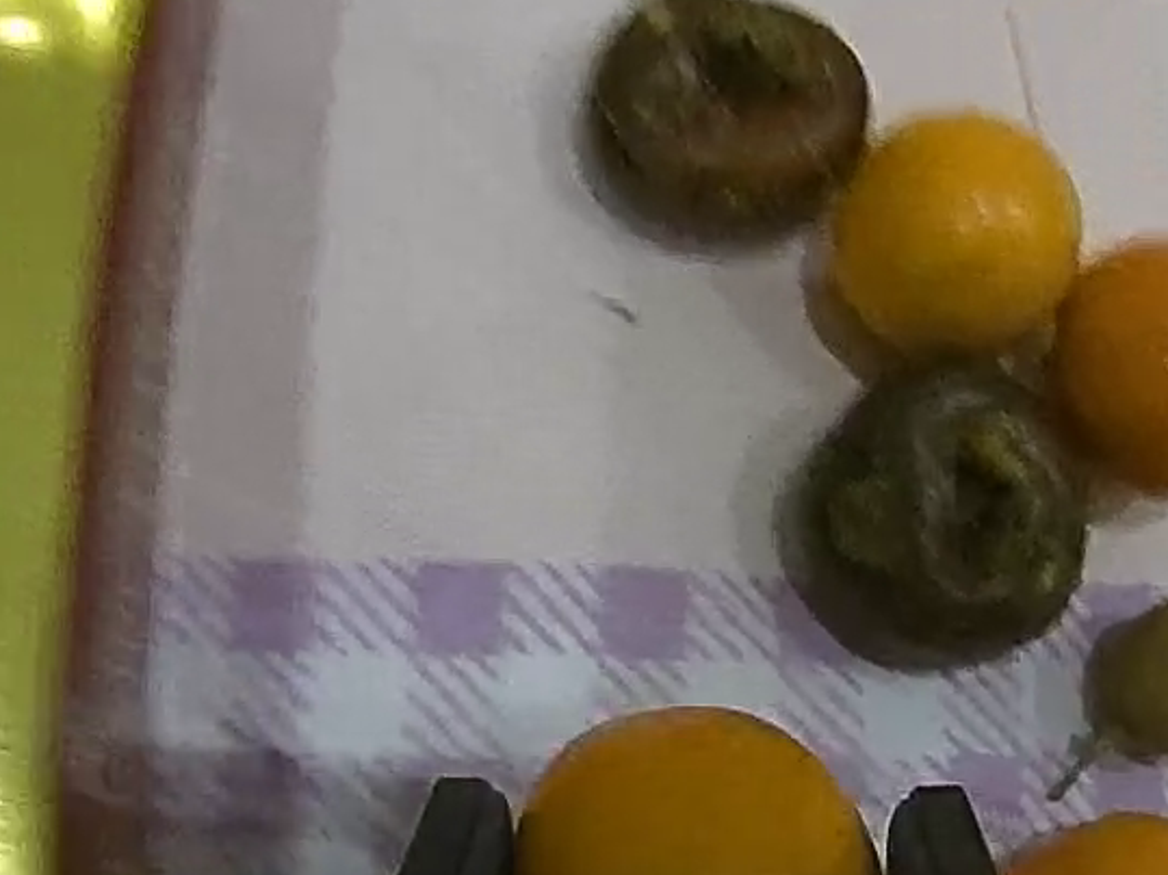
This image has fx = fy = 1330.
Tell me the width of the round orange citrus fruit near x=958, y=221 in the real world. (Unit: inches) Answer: 1.4 inches
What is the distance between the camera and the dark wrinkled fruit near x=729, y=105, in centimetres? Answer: 18.5 centimetres
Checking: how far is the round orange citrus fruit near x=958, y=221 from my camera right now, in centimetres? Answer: 17.6 centimetres
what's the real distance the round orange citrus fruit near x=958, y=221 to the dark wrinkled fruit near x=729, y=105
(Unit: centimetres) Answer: 3.7 centimetres
